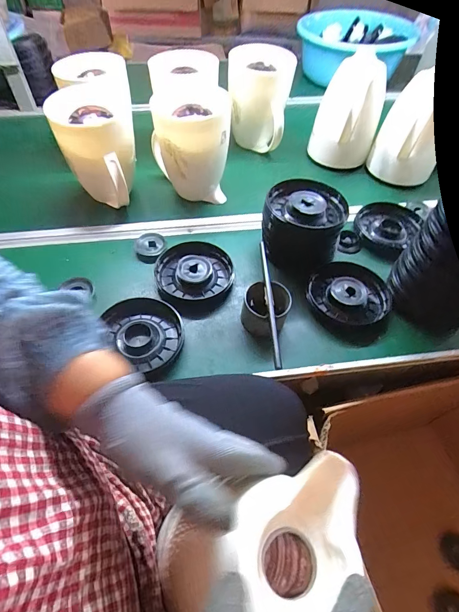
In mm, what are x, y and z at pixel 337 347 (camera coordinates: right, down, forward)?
(174, 67, 548)

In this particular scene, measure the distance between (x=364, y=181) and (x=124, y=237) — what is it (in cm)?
57.8

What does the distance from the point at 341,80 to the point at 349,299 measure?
49.1 centimetres

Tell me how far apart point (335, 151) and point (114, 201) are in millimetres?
511

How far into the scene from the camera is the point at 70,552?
0.633ft

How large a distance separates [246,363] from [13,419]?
366 millimetres

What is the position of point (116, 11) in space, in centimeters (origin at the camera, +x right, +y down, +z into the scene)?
(-41.8, -108.9, 125.3)

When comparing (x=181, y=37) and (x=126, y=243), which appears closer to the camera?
(x=126, y=243)

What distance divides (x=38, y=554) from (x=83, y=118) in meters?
0.627

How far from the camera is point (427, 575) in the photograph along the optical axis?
69.7cm

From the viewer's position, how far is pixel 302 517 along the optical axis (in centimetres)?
25.1

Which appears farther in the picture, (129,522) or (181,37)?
(181,37)

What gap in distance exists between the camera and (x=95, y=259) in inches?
24.80

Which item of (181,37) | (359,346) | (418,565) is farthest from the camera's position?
(181,37)

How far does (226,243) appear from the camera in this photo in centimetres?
66.5

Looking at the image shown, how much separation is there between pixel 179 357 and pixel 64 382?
287mm

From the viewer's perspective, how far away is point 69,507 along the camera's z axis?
206 millimetres

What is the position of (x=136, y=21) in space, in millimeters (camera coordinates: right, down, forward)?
(-358, -1096, 1309)

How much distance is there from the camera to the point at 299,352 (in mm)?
542

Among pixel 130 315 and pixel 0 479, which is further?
pixel 130 315

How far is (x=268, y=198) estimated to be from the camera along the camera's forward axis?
60.1cm

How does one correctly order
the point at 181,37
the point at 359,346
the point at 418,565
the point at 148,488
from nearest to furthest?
the point at 148,488 < the point at 359,346 < the point at 418,565 < the point at 181,37

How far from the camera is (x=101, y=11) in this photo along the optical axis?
1.227 m
